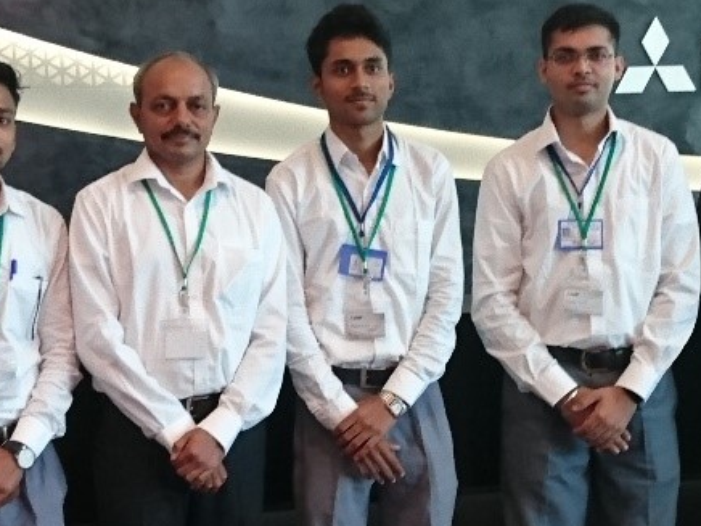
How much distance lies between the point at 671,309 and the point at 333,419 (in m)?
0.88

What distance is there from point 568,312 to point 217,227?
891 millimetres

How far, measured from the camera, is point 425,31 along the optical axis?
4.93m

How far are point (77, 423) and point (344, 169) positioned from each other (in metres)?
0.91

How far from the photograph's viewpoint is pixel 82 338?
341cm

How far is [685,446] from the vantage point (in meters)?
4.39

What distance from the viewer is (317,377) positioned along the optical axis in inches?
140

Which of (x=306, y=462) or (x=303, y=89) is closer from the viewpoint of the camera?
(x=306, y=462)

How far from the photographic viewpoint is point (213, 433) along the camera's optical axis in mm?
3357

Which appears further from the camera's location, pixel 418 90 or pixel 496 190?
pixel 418 90

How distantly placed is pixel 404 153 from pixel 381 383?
560mm

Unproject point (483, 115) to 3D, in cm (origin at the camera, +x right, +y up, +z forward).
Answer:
(43, 48, 501)

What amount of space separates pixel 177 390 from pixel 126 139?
1517 mm

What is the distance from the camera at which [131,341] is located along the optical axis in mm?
3412

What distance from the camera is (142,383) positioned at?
10.9ft

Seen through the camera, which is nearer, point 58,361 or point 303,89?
point 58,361

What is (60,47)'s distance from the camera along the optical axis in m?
4.64

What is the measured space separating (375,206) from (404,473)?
643mm

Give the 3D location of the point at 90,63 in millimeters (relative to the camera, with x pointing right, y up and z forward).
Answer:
(-785, 602, 4673)

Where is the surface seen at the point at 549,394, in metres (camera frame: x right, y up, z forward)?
(0.48, -0.32, 3.66)

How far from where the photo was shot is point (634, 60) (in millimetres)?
5108
